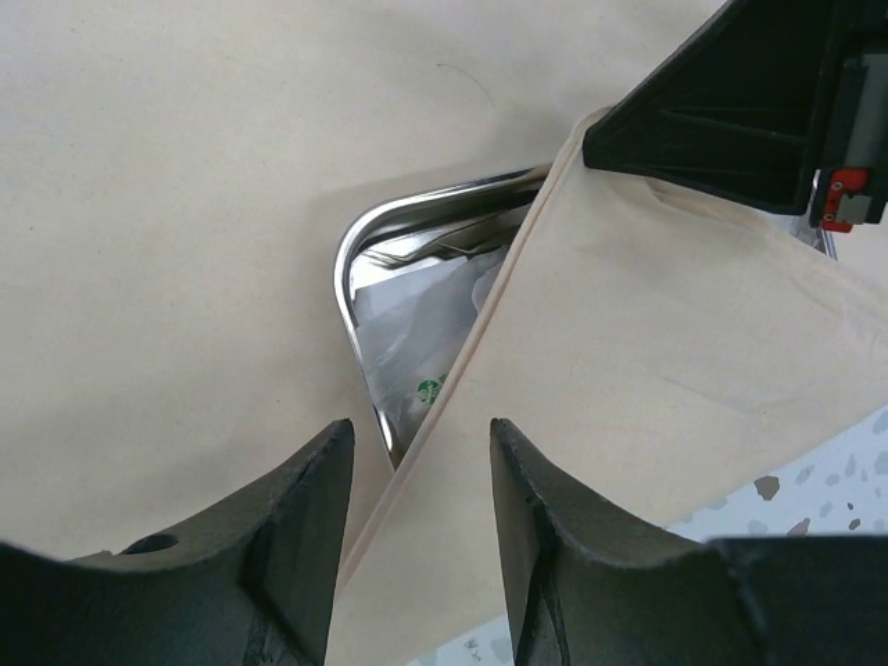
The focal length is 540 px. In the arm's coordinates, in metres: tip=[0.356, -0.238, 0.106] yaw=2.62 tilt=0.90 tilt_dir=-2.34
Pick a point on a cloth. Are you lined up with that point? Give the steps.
Cloth: pixel (670, 346)
Going straight down, the gripper lands at: (369, 398)
Error right in the picture ≈ 0.137 m
Error up in the picture ≈ 0.023 m
Picture right, in the arm's axes = (cos(yaw), sin(yaw)) = (cos(2.62), sin(2.62)) = (-0.867, 0.498)
Picture up, in the arm's axes = (-sin(yaw), cos(yaw)) = (-0.498, -0.867)
Move = error right × picture right + error up × picture up = 0.137 × (-0.867, 0.498) + 0.023 × (-0.498, -0.867) = (-0.130, 0.048) m
New position = tip + move = (0.356, -0.238) + (-0.130, 0.048) = (0.226, -0.190) m
Length of the move = √((-0.130)² + 0.048²) = 0.139 m
Lined up (within 0.02 m)? 0.139 ≥ 0.02, so no
